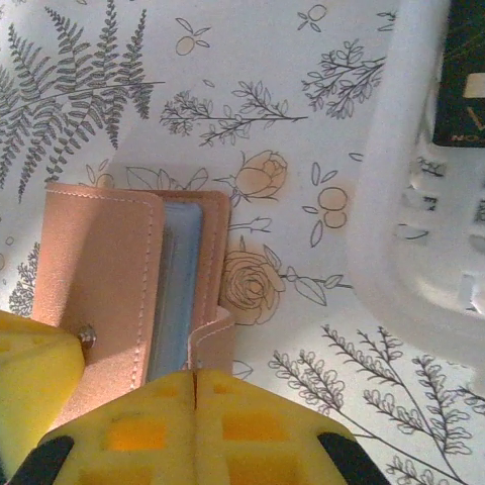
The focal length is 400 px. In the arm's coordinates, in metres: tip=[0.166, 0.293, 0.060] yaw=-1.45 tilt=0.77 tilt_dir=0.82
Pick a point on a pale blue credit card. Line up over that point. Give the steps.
Pale blue credit card: pixel (183, 217)
Going straight down, the gripper lands at: (267, 361)
Gap right in the image ≈ -0.020 m
Gap up in the image ≈ 0.049 m
Image right, in the arm's axes = (cos(yaw), sin(yaw)) = (cos(-1.45), sin(-1.45)) = (0.121, -0.993)
Image up, in the arm's axes = (-sin(yaw), cos(yaw)) = (0.993, 0.121)
Move = gap right · image right + gap up · image up = -0.020 · (0.121, -0.993) + 0.049 · (0.993, 0.121) = (0.046, 0.026) m
Goal = tip + move = (0.166, 0.293) + (0.046, 0.026) = (0.212, 0.319) m
Length of the move = √(0.046² + 0.026²) = 0.053 m
Lined up before moving (within 0.02 m)? 0.053 ≥ 0.02, so no
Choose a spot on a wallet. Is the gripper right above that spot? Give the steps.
Wallet: pixel (98, 272)
Going straight down, the gripper lands at: (267, 361)
Gap right in the image ≈ -0.048 m
Gap up in the image ≈ 0.031 m
Image right, in the arm's axes = (cos(yaw), sin(yaw)) = (cos(-1.45), sin(-1.45)) = (0.121, -0.993)
Image up, in the arm's axes = (-sin(yaw), cos(yaw)) = (0.993, 0.121)
Move = gap right · image right + gap up · image up = -0.048 · (0.121, -0.993) + 0.031 · (0.993, 0.121) = (0.025, 0.051) m
Goal = tip + move = (0.166, 0.293) + (0.025, 0.051) = (0.191, 0.344) m
Length of the move = √(0.025² + 0.051²) = 0.057 m
Lined up (within 0.02 m)? 0.057 ≥ 0.02, so no
